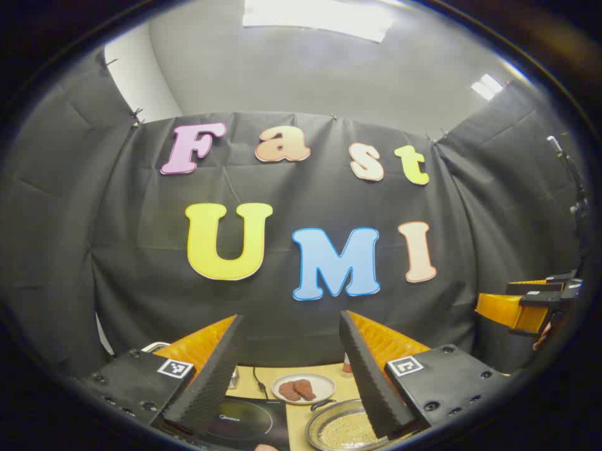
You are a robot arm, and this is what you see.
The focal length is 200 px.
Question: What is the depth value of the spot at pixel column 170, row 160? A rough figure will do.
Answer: It's 76 centimetres away.

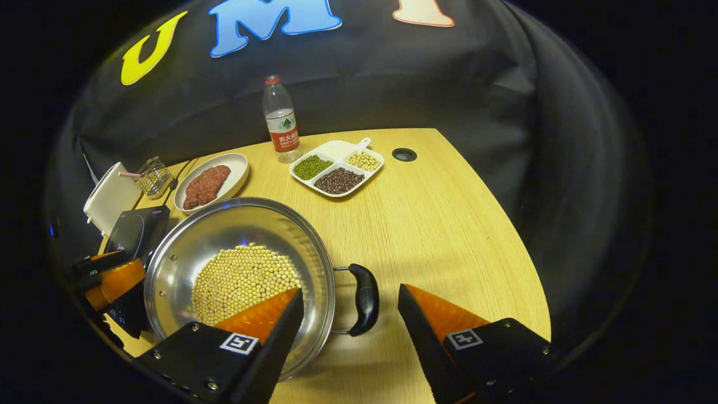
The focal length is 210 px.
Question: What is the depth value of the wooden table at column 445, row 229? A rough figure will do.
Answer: It's 28 centimetres away.

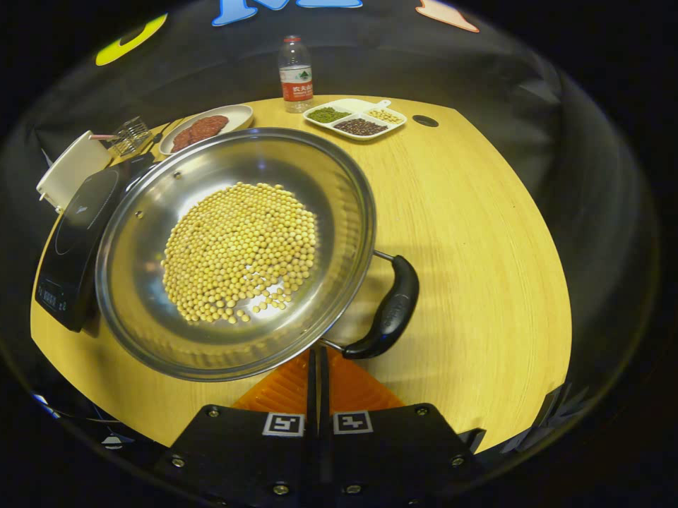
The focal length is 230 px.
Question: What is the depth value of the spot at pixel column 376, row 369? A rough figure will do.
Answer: It's 16 centimetres away.

